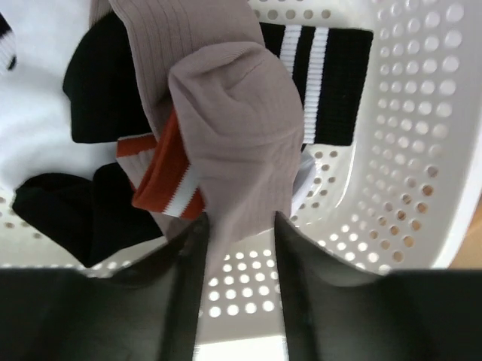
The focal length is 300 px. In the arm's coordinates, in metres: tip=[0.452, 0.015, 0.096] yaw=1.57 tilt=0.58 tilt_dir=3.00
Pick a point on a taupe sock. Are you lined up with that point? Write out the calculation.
Taupe sock: pixel (233, 113)
Spot straight below the gripper: (237, 202)
Gap right in the picture ≈ 0.000 m
Gap up in the picture ≈ 0.050 m
Picture right, in the arm's axes = (cos(yaw), sin(yaw)) = (cos(1.57), sin(1.57)) = (0.001, 1.000)
Picture up, in the arm's axes = (-sin(yaw), cos(yaw)) = (-1.000, 0.001)
Move = gap right × picture right + gap up × picture up = 0.000 × (0.001, 1.000) + 0.050 × (-1.000, 0.001) = (-0.050, 0.000) m
New position = tip + move = (0.452, 0.015) + (-0.050, 0.000) = (0.402, 0.015) m
Distance to move = √((-0.050)² + 0.000²) = 0.050 m
Lined up (within 0.02 m)? 0.050 ≥ 0.02, so no
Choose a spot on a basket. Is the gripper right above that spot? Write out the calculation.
Basket: pixel (392, 188)
Spot straight below the gripper: (237, 202)
Gap right in the picture ≈ 0.109 m
Gap up in the picture ≈ -0.004 m
Picture right, in the arm's axes = (cos(yaw), sin(yaw)) = (cos(1.57), sin(1.57)) = (0.001, 1.000)
Picture up, in the arm's axes = (-sin(yaw), cos(yaw)) = (-1.000, 0.001)
Move = gap right × picture right + gap up × picture up = 0.109 × (0.001, 1.000) + (-0.004) × (-1.000, 0.001) = (0.004, 0.109) m
New position = tip + move = (0.452, 0.015) + (0.004, 0.109) = (0.456, 0.124) m
Distance to move = √(0.004² + 0.109²) = 0.109 m
Lined up (within 0.02 m)? 0.109 ≥ 0.02, so no
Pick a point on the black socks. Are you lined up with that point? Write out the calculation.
Black socks: pixel (98, 98)
Spot straight below the gripper: (237, 202)
Gap right in the picture ≈ -0.075 m
Gap up in the picture ≈ 0.059 m
Picture right, in the arm's axes = (cos(yaw), sin(yaw)) = (cos(1.57), sin(1.57)) = (0.001, 1.000)
Picture up, in the arm's axes = (-sin(yaw), cos(yaw)) = (-1.000, 0.001)
Move = gap right × picture right + gap up × picture up = -0.075 × (0.001, 1.000) + 0.059 × (-1.000, 0.001) = (-0.059, -0.075) m
New position = tip + move = (0.452, 0.015) + (-0.059, -0.075) = (0.393, -0.060) m
Distance to move = √((-0.059)² + (-0.075)²) = 0.095 m
Lined up (within 0.02 m)? 0.095 ≥ 0.02, so no
